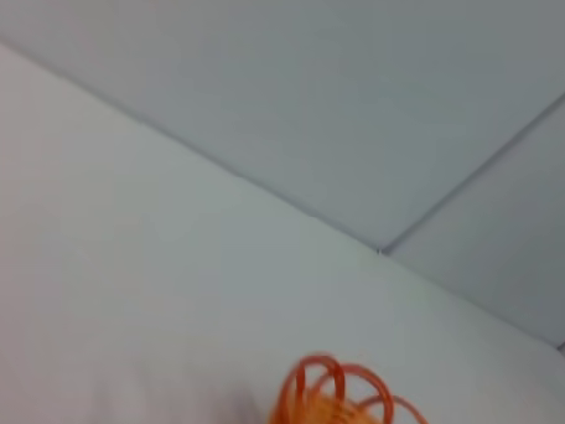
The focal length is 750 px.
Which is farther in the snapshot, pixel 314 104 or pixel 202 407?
pixel 314 104

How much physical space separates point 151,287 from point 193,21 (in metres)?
0.166

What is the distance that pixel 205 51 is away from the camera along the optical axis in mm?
440

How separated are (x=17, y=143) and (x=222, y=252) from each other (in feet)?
0.384

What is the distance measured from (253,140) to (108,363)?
0.242m

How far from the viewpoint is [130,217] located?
36.5cm

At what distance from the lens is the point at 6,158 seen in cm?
33.0

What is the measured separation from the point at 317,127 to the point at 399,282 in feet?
0.518

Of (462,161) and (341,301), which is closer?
(341,301)

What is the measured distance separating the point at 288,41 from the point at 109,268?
0.635 feet

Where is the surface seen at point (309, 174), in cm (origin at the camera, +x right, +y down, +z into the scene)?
(1.9, -2.7, 53.3)

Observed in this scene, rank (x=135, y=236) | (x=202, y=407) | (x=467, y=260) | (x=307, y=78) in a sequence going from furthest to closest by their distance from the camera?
(x=467, y=260) > (x=307, y=78) > (x=135, y=236) > (x=202, y=407)

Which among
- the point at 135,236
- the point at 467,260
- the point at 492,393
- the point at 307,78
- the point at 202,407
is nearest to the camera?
the point at 202,407

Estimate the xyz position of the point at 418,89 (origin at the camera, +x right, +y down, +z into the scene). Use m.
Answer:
(0.091, -0.082, 0.503)

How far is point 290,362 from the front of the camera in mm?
374

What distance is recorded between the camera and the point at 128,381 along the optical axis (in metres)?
0.280

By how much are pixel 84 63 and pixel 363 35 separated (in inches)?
6.52

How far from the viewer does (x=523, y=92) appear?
537 mm

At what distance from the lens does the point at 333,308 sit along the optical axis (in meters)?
0.457

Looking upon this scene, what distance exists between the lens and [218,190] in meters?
0.462

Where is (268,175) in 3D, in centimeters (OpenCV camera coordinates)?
(-1.0, -2.5, 52.1)

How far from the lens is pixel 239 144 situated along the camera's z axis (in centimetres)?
49.0

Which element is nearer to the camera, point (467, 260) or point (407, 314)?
point (407, 314)
